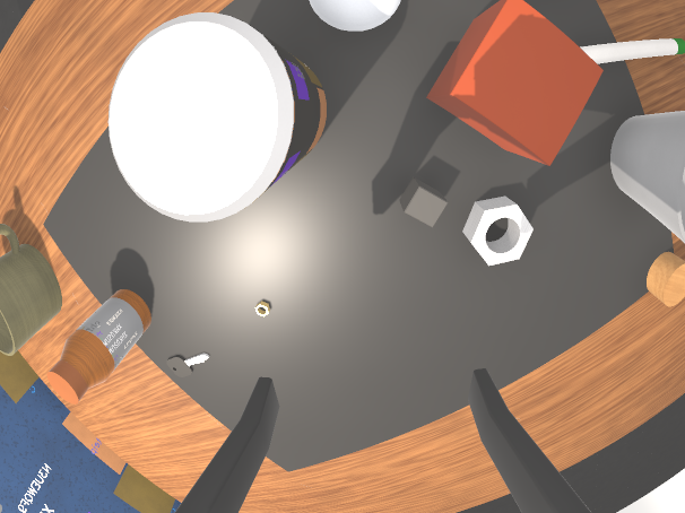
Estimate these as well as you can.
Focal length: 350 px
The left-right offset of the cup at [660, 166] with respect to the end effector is 16.9 centimeters to the right.
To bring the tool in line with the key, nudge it left.
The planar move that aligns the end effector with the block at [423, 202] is 3.0 centimeters to the right and 5.9 centimeters up.
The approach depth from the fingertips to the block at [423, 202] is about 8.5 centimeters.
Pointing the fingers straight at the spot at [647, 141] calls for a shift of 17.5 centimeters to the right and 10.9 centimeters up.
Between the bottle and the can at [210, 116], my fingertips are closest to the can.
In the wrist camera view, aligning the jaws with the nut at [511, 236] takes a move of 9.6 centimeters to the right and 3.2 centimeters up.
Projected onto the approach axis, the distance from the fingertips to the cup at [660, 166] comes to 4.8 centimeters.
